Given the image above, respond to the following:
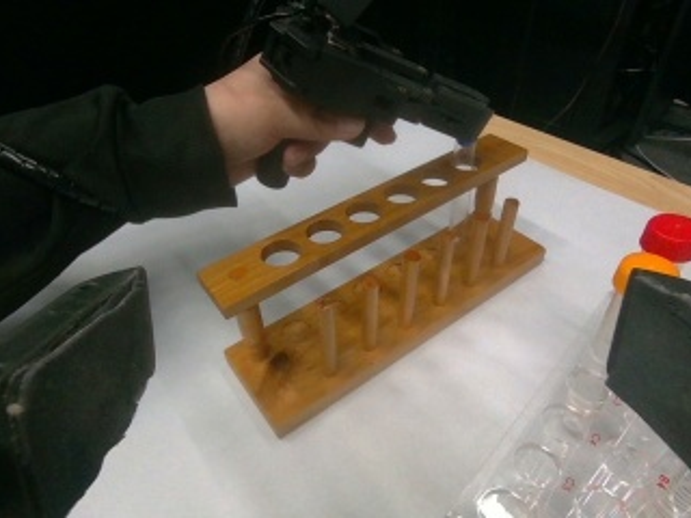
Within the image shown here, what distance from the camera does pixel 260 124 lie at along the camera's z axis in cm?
27.8

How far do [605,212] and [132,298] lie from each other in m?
0.431

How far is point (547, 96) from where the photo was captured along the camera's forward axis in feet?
4.858

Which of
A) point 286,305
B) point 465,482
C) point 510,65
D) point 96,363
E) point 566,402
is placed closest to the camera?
point 96,363

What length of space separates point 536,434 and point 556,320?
15.4 cm

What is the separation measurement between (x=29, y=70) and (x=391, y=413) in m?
0.813

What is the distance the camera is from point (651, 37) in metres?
1.414

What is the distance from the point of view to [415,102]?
0.866 ft

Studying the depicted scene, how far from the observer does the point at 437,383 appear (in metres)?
0.292

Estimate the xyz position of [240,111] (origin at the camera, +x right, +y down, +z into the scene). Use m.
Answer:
(-0.062, -0.087, 0.275)

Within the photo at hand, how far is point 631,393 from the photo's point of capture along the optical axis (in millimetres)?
85

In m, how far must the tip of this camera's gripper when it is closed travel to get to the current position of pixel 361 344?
0.190

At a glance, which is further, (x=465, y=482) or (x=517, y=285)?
(x=517, y=285)

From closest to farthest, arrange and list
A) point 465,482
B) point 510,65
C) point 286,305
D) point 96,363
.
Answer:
point 96,363 < point 465,482 < point 286,305 < point 510,65

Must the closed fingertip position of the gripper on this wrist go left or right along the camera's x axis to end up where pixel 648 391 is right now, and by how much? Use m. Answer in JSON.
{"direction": "right", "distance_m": 0.046}

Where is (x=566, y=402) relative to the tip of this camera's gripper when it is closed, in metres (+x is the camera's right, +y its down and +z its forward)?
(0.089, 0.055, 0.089)

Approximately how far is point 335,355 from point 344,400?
0.034 metres

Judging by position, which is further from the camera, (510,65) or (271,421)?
(510,65)

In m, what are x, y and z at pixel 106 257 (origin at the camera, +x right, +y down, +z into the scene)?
(-0.208, -0.001, 0.402)

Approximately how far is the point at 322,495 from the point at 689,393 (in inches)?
8.22

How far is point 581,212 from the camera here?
41.8 centimetres

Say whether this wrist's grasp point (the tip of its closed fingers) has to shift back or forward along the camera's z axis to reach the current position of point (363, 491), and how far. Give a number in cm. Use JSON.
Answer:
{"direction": "forward", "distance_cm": 13.1}

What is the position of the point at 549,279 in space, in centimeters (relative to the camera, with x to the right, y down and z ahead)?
(15.3, 1.5, 35.7)

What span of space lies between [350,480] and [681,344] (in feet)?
0.687

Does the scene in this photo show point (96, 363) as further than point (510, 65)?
No

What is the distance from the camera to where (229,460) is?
0.259 meters

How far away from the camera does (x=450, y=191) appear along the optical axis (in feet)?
0.989
